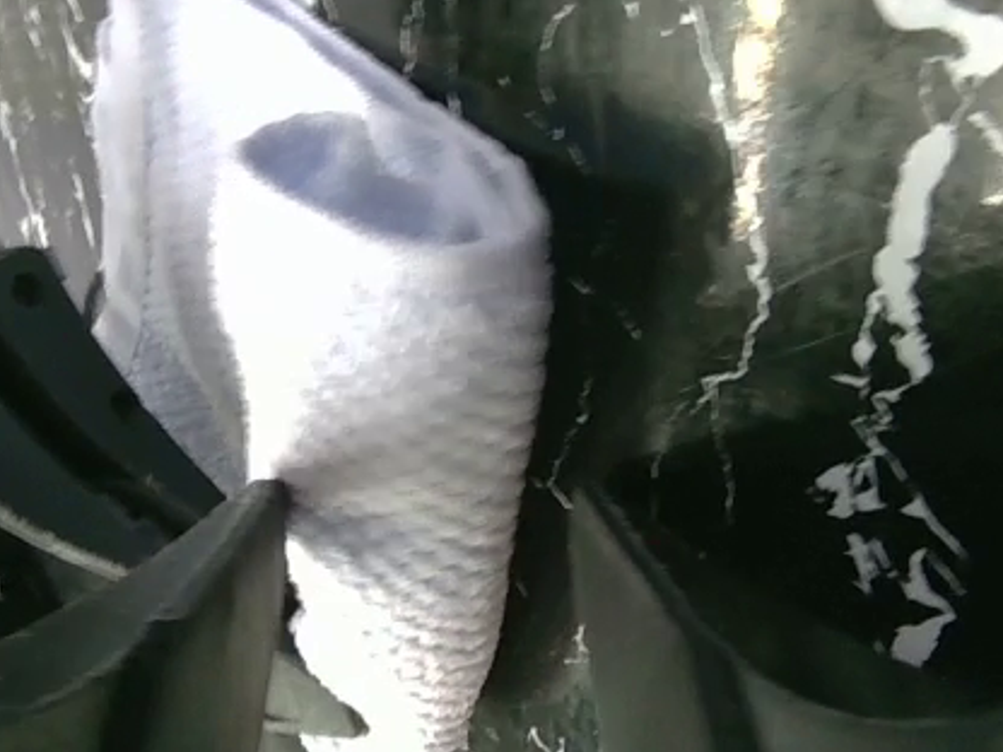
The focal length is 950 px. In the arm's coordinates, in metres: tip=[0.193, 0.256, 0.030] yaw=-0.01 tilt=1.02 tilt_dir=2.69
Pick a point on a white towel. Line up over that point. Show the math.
White towel: at (324, 251)
Spot straight below the gripper: (427, 504)
Error right in the picture: about -0.002 m
Error up in the picture: about 0.045 m
Picture right, in the arm's axes = (cos(yaw), sin(yaw)) = (cos(-0.01), sin(-0.01)) = (1.000, -0.010)
Picture up, in the arm's axes = (-sin(yaw), cos(yaw)) = (0.010, 1.000)
Move = error right * picture right + error up * picture up = -0.002 * (1.000, -0.010) + 0.045 * (0.010, 1.000) = (-0.002, 0.045) m
Target = tip + move = (0.193, 0.256) + (-0.002, 0.045) = (0.191, 0.301) m
Distance to move = sqrt((-0.002)^2 + 0.045^2) = 0.045 m
Lined up before moving (within 0.02 m)? 0.045 >= 0.02, so no
